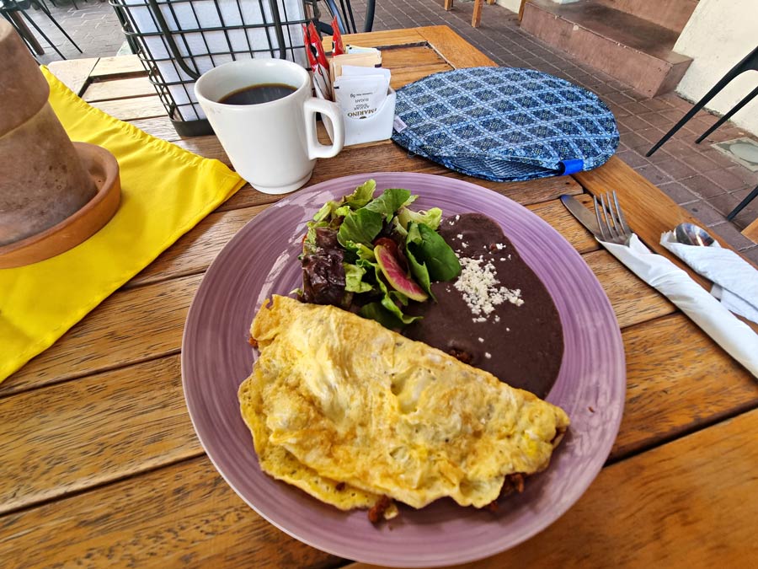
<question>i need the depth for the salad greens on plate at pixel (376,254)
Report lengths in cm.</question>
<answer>30.7 centimetres</answer>
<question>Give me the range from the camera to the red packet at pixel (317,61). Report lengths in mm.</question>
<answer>394 millimetres</answer>
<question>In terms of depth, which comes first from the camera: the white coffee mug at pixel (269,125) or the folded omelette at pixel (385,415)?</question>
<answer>the folded omelette</answer>
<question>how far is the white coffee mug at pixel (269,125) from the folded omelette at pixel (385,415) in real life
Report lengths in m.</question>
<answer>0.216 metres</answer>
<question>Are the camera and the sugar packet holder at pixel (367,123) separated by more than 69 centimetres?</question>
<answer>no</answer>
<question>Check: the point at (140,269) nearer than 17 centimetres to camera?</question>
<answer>no</answer>
